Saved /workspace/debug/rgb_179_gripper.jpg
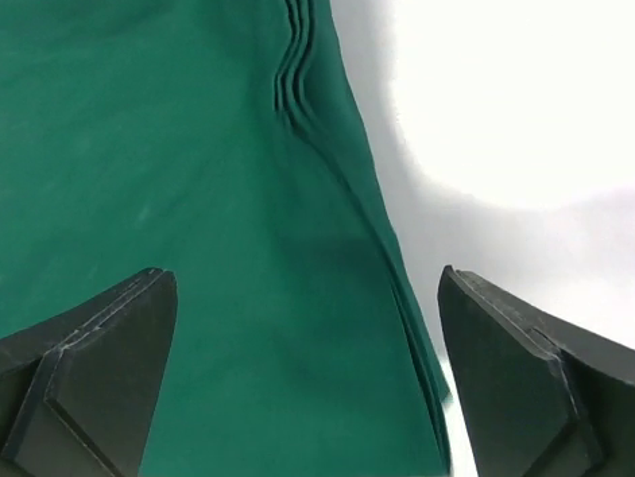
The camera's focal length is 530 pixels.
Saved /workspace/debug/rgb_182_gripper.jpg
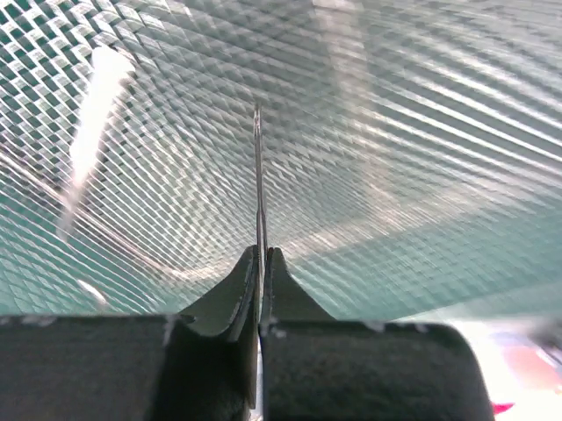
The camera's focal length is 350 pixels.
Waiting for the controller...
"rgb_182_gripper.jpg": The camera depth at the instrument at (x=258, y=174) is 16.9 cm.
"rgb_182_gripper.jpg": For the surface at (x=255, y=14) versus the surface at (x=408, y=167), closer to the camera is the surface at (x=255, y=14).
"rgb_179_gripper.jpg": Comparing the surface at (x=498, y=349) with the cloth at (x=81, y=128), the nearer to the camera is the surface at (x=498, y=349).
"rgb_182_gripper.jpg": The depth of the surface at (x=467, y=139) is 16.0 cm.
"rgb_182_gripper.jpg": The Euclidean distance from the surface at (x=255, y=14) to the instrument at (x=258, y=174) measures 7.3 cm.
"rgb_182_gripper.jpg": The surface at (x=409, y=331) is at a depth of 3.2 cm.
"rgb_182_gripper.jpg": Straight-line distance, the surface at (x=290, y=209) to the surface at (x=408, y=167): 6.6 cm.
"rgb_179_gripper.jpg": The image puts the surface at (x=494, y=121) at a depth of 23.6 cm.
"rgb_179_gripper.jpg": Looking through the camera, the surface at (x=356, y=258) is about 23.2 cm away.
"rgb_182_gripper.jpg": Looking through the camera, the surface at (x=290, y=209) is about 19.3 cm away.
